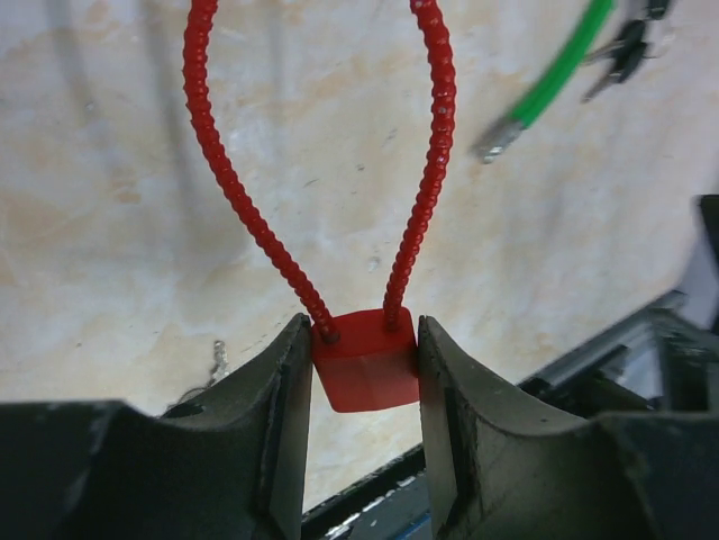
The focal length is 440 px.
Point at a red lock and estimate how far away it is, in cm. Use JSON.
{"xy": [367, 371], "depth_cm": 13.4}
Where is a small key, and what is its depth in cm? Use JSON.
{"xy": [625, 66], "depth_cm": 29.7}
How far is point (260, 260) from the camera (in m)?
0.188
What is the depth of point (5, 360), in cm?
14.2
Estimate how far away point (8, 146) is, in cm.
12.3
